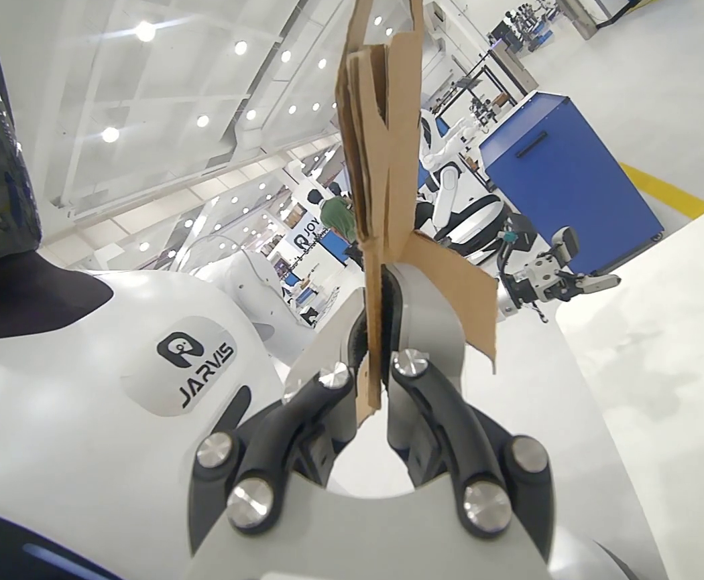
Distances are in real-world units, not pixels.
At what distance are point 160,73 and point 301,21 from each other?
278.3 centimetres

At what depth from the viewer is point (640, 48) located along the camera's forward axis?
3.22 metres

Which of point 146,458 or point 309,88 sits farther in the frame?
point 309,88

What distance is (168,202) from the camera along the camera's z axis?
212.51 inches

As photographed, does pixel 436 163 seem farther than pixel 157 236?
No

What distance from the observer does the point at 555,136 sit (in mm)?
1196

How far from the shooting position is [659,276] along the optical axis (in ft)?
1.82

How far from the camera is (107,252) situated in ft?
14.75

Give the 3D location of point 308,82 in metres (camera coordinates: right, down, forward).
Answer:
(-0.819, -4.150, 6.318)

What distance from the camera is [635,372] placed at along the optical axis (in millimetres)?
479

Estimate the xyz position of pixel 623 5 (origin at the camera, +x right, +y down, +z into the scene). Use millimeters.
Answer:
(4115, -4320, 4305)

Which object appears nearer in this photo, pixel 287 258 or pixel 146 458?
pixel 146 458

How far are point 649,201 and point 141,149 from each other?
5766mm

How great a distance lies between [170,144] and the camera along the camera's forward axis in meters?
5.04

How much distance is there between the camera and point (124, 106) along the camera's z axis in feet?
12.91

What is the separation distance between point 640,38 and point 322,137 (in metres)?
5.23

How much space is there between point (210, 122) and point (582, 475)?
6.31 m
